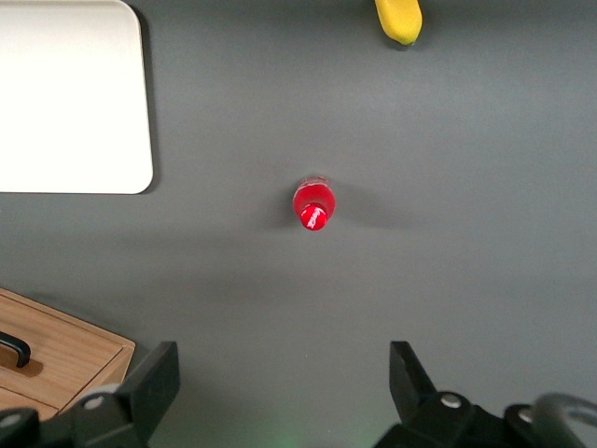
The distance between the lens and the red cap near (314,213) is 37.9 cm.
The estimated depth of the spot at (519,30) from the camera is 48.7 cm.
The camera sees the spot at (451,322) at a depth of 59.4 cm.
